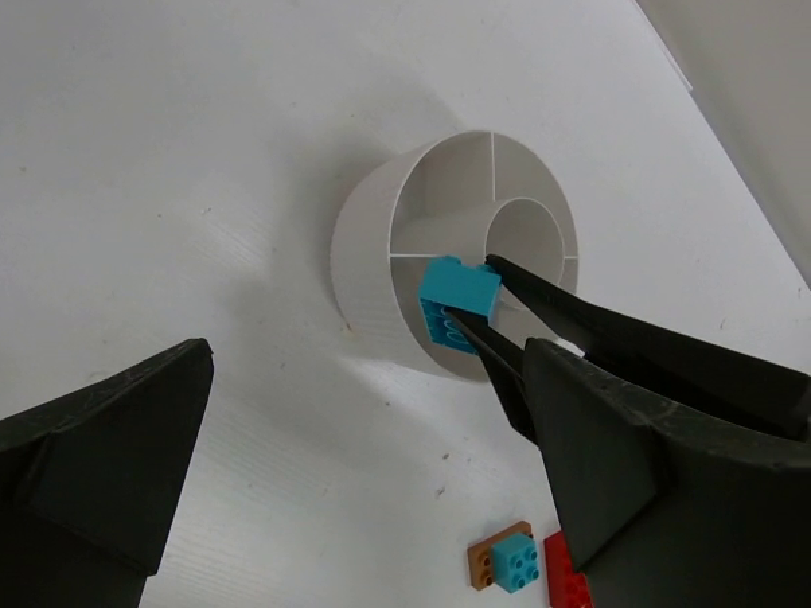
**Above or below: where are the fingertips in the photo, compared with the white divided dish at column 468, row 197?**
below

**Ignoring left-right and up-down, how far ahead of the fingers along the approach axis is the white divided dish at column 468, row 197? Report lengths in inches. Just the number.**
6.7

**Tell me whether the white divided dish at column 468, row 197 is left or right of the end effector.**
right

